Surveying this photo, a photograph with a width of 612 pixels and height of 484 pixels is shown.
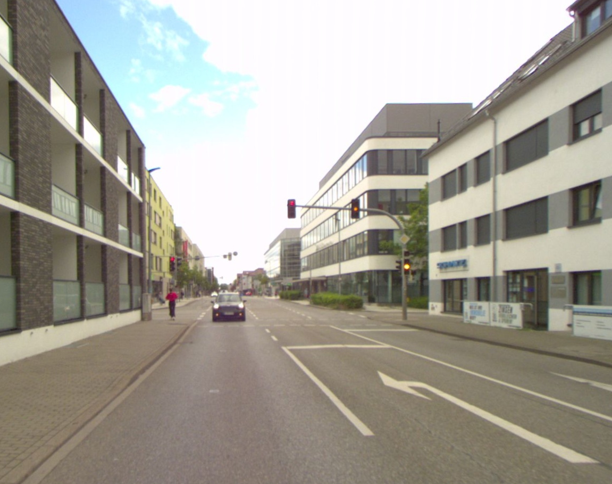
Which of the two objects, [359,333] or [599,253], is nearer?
[599,253]

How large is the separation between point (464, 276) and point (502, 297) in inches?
139

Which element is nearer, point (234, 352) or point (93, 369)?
point (93, 369)

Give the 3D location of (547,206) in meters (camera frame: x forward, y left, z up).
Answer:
(19.38, -8.41, 1.13)

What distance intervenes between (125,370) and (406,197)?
146 ft

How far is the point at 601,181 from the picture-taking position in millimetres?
16961

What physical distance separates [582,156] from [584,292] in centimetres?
436

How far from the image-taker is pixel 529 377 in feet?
31.4

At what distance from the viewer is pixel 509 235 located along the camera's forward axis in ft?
71.3

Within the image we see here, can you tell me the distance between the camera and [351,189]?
53.4 m

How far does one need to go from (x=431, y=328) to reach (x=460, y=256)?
7.06m

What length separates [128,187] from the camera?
70.4 ft

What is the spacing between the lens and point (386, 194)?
51090 mm

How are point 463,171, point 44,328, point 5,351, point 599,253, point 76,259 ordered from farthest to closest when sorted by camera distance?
point 463,171 → point 599,253 → point 76,259 → point 44,328 → point 5,351

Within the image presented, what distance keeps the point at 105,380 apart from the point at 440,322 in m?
16.4

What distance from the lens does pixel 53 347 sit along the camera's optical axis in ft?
38.0

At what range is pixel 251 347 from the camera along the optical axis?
1373cm

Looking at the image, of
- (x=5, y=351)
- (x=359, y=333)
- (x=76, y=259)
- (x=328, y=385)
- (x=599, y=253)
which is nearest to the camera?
(x=328, y=385)

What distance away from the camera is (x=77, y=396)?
717cm

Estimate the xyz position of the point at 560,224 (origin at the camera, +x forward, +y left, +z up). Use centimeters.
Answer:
(1836, -843, 44)

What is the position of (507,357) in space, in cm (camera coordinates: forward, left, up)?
(1252, -477, -288)

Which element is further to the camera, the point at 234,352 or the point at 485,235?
the point at 485,235

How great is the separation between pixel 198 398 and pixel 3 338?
491cm
